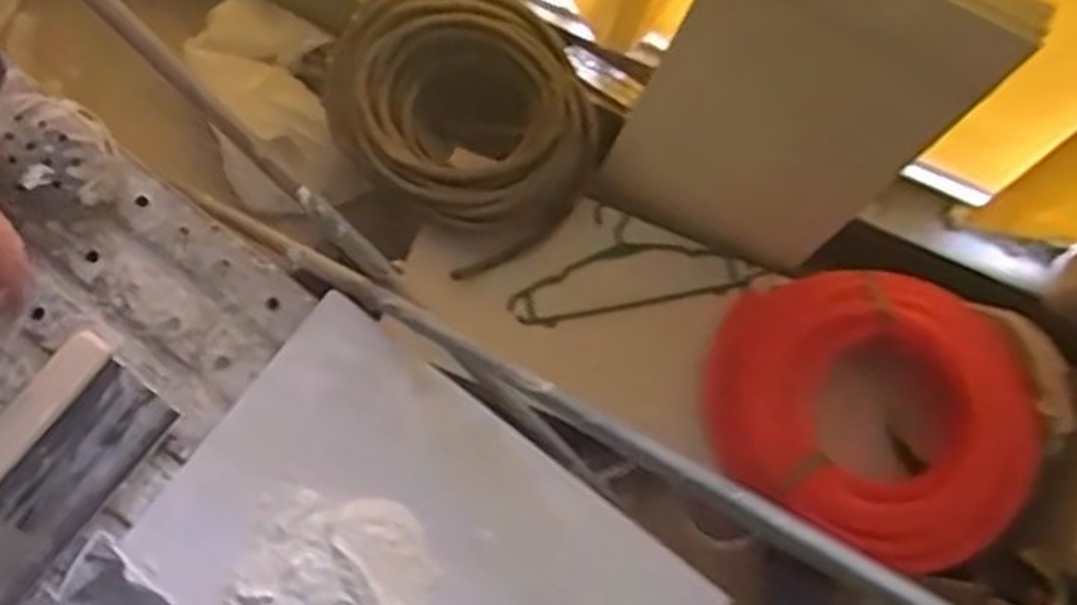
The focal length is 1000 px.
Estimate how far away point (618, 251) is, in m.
1.631
